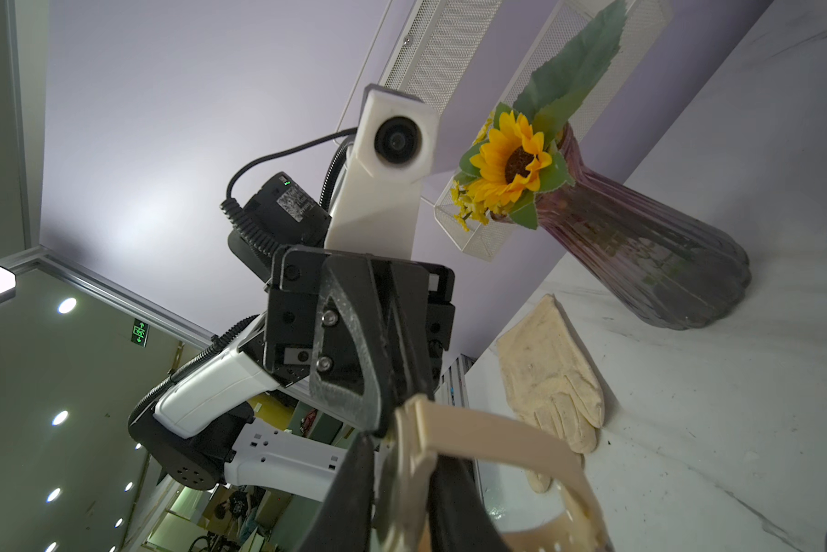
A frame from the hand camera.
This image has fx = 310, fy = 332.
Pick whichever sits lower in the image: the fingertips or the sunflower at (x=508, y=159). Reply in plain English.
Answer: The fingertips are lower in the image.
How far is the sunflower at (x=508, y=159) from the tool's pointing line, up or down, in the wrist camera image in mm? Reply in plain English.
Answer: To line the gripper up with the sunflower at (x=508, y=159) in its own frame, it must move 48 millimeters up.
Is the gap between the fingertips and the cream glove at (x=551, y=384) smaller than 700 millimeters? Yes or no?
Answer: yes
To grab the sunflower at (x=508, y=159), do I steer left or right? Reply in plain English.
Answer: With respect to the fingers, the sunflower at (x=508, y=159) is located on the right.
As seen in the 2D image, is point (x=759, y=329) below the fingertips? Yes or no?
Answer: No.
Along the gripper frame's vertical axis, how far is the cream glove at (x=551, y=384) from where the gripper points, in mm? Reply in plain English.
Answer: In the gripper frame, the vertical correction needed to align with the cream glove at (x=551, y=384) is 222 millimeters down.
